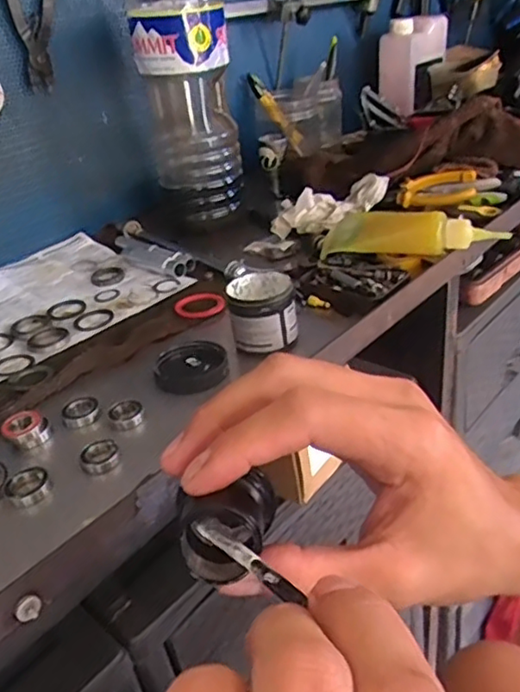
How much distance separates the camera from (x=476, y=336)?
0.719 meters

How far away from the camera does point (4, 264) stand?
2.253ft

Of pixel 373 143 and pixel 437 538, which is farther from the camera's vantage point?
pixel 373 143

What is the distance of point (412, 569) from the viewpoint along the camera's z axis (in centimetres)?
23.3

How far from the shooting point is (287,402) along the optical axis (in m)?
0.217

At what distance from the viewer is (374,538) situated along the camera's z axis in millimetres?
236

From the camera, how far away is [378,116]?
911mm

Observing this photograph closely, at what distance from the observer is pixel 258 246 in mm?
665

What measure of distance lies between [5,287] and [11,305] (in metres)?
0.042

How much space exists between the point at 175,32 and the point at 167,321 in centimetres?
30.1

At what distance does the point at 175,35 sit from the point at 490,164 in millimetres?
372

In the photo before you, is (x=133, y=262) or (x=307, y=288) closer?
(x=307, y=288)

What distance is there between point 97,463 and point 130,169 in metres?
0.483

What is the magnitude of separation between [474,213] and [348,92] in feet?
1.571

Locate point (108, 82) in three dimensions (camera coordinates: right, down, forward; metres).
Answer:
(-0.179, -0.312, 0.715)

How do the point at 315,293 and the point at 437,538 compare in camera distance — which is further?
the point at 315,293

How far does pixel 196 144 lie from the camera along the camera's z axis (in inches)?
27.24

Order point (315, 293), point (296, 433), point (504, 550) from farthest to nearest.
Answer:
point (315, 293)
point (504, 550)
point (296, 433)

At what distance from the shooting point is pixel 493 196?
666 millimetres

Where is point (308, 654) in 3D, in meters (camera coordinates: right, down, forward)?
(0.010, 0.063, 0.130)

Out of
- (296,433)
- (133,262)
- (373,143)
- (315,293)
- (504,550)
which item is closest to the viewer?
(296,433)

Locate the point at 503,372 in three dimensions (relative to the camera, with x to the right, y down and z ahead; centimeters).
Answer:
(33.3, 3.6, 84.5)

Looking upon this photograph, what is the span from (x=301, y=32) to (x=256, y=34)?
2.76 inches
